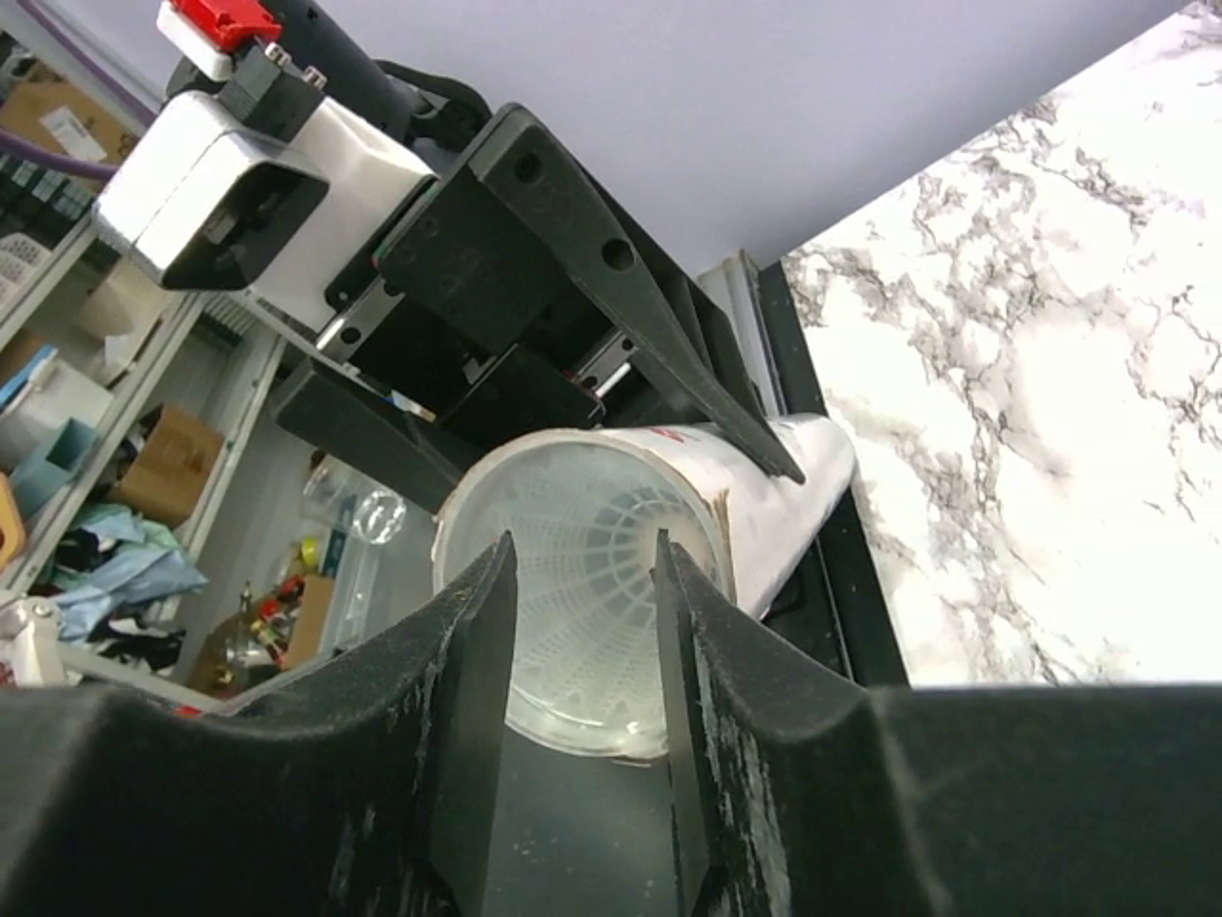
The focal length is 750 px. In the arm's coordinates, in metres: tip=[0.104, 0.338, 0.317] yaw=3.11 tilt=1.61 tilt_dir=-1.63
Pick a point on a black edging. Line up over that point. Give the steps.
Black edging: pixel (846, 606)
Where the gripper would land: (1018, 883)
Offset right in the picture ≈ -0.046 m
Offset up in the picture ≈ 0.162 m
Picture right, in the arm's axes = (cos(yaw), sin(yaw)) = (cos(3.11), sin(3.11)) = (-1.000, 0.032)
Picture up, in the arm's axes = (-sin(yaw), cos(yaw)) = (-0.032, -1.000)
Move = offset right * picture right + offset up * picture up = -0.046 * (-1.000, 0.032) + 0.162 * (-0.032, -1.000) = (0.041, -0.163) m
New position = tip + move = (0.104, 0.338) + (0.041, -0.163) = (0.145, 0.175) m
Length of the move = sqrt(0.041^2 + (-0.163)^2) = 0.168 m
Already lined up (within 0.02 m)? 0.168 >= 0.02, so no
